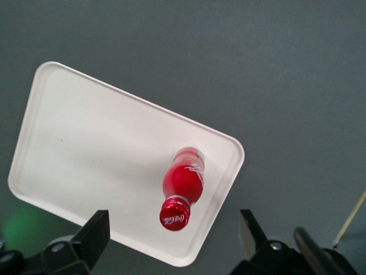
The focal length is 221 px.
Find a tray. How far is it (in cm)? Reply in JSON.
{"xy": [92, 155], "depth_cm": 36.9}
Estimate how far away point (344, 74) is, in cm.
32.2
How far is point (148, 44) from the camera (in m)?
0.338
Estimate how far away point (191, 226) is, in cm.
37.8
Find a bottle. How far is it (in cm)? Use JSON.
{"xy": [184, 186], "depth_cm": 20.7}
